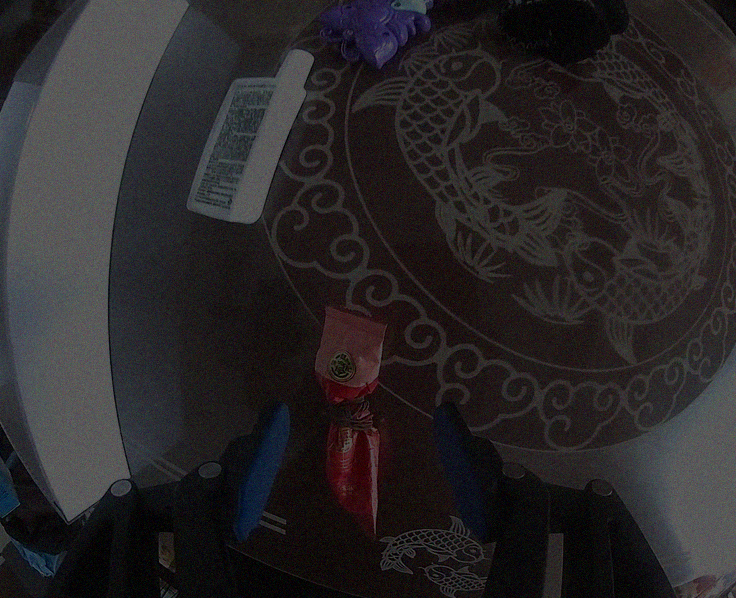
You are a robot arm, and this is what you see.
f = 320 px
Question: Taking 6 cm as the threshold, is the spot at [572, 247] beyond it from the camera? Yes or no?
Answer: yes

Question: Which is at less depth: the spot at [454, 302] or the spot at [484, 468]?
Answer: spot at [484, 468]

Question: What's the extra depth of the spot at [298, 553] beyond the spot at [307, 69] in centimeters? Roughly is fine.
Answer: 5

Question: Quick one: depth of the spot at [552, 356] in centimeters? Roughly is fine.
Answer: 14

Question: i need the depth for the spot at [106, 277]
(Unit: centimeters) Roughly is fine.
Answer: 20

